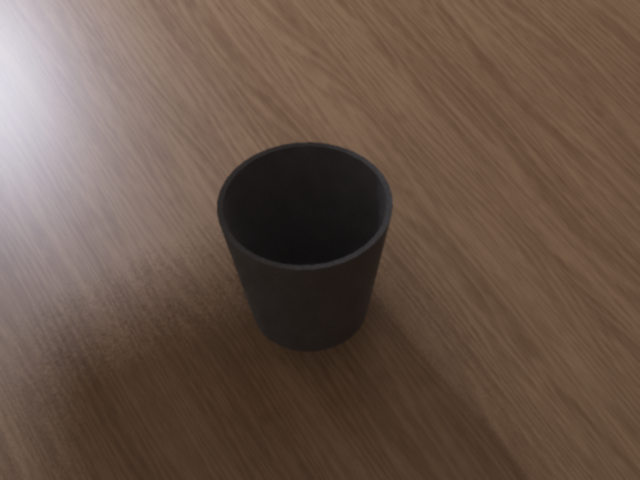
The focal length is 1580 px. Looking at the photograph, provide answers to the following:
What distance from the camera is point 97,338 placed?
86.7 centimetres

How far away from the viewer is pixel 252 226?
0.86 m

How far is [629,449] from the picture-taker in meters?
0.81

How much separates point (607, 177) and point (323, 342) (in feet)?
0.69

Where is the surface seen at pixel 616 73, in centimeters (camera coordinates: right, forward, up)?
(18.7, 100.0, 10.5)

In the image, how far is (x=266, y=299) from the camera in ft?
2.70

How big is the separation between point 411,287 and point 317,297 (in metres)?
0.09

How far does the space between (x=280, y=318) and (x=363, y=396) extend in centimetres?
6.0

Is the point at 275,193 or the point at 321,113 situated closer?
the point at 275,193

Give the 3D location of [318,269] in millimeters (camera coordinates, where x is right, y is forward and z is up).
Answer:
(-1, 788, -15)

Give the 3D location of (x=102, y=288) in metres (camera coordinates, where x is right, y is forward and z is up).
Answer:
(-0.122, 0.892, -0.027)

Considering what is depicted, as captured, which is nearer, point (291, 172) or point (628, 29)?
point (291, 172)

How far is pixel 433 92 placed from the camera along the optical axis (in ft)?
3.26

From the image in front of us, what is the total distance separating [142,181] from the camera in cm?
94.8

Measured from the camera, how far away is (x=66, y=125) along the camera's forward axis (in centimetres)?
98.2

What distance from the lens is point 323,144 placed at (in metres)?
0.85

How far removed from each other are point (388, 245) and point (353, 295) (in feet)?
0.30

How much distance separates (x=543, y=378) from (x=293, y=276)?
151 mm

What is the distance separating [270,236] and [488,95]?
0.647 ft

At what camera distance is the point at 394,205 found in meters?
0.93
